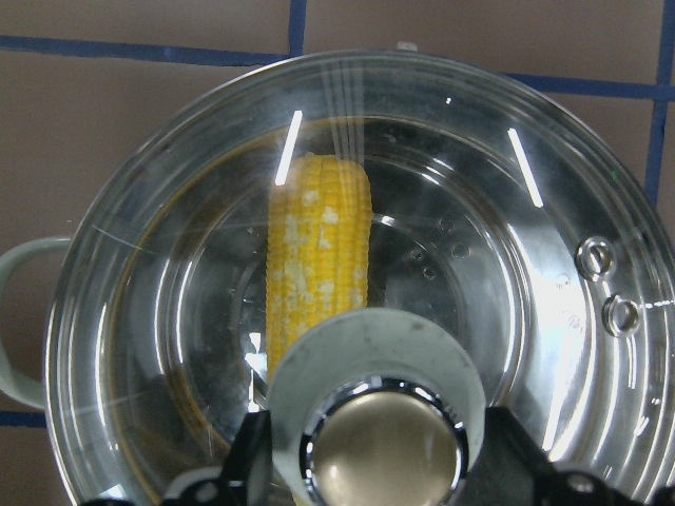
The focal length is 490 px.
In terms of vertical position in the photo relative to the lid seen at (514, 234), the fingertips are further down.
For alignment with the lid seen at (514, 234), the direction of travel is right.
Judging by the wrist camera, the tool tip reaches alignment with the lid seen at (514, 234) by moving up.
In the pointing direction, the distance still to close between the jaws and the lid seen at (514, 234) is 8.3 cm.
